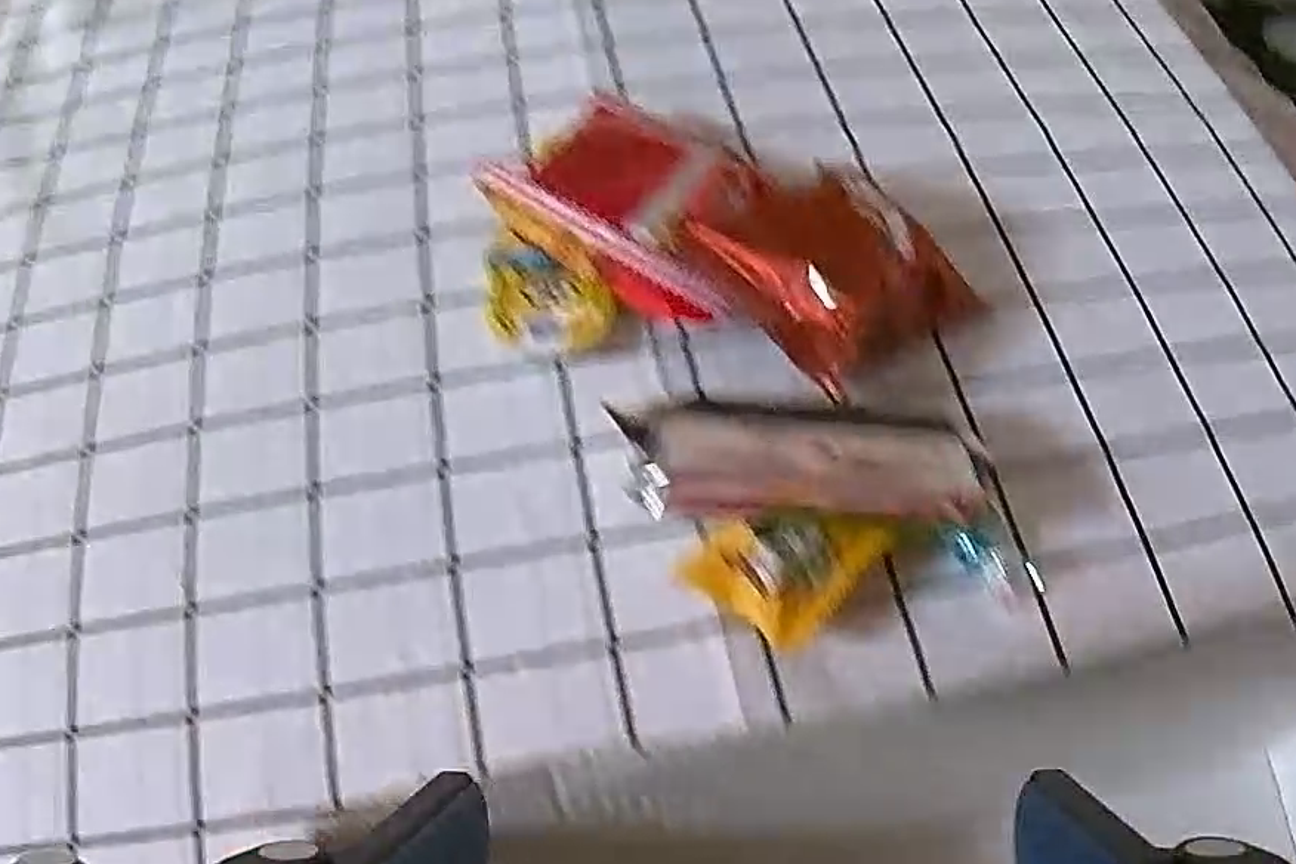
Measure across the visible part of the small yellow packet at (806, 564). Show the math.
Real span ≈ 3.9 cm
Endpoints: (749, 519), (846, 596)
Span in pixels = √((846 - 749)² + (596 - 519)²) = 124 px
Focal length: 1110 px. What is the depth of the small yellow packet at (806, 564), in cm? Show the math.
Distance = focal length × real span / span in pixels = 1110 × 3.9 / 124 = 34.9 cm
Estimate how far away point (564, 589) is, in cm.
36.0
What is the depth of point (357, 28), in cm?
50.3
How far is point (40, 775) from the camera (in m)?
0.311
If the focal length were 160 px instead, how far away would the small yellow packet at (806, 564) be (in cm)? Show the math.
Distance = focal length × real span / span in pixels = 160 × 3.9 / 124 = 5.0 cm
